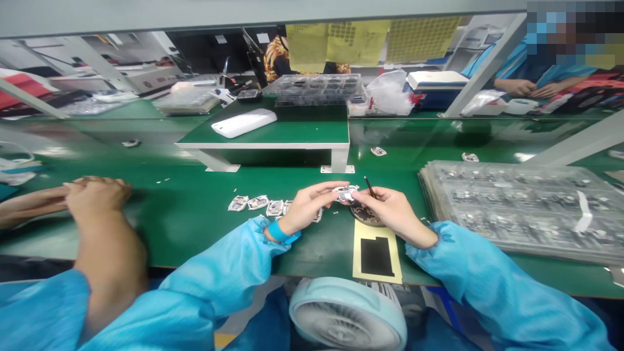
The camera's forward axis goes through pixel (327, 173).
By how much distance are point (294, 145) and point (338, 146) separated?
9.9 cm

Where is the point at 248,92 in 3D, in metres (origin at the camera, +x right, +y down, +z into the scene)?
(-0.282, -0.384, 0.539)

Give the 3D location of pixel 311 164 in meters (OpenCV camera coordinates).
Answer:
(-0.056, -0.041, 0.505)

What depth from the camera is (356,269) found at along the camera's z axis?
0.27 meters

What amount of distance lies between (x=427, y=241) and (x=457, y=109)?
0.77 meters

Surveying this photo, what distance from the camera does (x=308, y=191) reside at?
10.76 inches

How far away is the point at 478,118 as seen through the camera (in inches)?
27.42

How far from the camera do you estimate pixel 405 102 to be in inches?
25.81

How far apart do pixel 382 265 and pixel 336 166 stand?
29.3 cm

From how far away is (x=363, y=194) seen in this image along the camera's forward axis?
272mm

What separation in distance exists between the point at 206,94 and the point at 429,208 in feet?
3.88

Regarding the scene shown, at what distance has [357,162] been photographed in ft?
3.11

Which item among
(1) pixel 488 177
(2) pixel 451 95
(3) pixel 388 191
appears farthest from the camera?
(2) pixel 451 95

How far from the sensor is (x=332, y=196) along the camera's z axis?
253 mm

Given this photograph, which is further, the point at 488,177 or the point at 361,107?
the point at 361,107

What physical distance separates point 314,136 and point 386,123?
0.53 meters

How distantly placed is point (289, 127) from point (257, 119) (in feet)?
0.26

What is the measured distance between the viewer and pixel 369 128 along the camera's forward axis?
0.77m

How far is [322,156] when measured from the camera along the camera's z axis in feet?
1.56

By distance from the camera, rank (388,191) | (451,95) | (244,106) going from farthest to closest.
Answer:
1. (451,95)
2. (244,106)
3. (388,191)

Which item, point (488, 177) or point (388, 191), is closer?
point (388, 191)

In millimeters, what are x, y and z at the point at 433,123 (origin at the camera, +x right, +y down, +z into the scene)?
(509, -322, 727)

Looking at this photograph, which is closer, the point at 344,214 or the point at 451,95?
the point at 344,214
